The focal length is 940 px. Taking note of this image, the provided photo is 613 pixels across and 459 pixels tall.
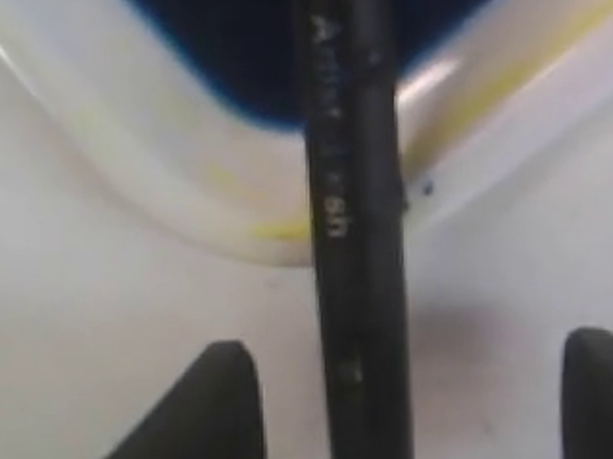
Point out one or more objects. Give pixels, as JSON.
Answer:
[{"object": "brush", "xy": [339, 77]}]

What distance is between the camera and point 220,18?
135mm

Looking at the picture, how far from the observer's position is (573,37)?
0.408ft

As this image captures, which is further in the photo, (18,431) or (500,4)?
(18,431)

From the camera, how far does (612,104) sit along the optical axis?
130mm

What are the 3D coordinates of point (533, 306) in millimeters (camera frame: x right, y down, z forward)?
(34, 12, 140)

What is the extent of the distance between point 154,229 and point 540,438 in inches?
2.91

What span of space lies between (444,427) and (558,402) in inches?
2.01

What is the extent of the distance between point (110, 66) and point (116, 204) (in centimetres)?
2.2

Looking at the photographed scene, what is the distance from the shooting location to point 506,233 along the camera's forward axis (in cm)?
13.8

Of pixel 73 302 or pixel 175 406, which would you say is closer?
pixel 175 406

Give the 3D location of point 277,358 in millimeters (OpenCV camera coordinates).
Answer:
(-4, 20, 152)

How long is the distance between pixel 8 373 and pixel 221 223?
0.047 m

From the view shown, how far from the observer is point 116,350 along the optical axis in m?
0.157

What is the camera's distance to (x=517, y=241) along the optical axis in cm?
13.8

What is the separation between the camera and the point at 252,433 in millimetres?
128

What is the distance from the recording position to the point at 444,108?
13.1 cm
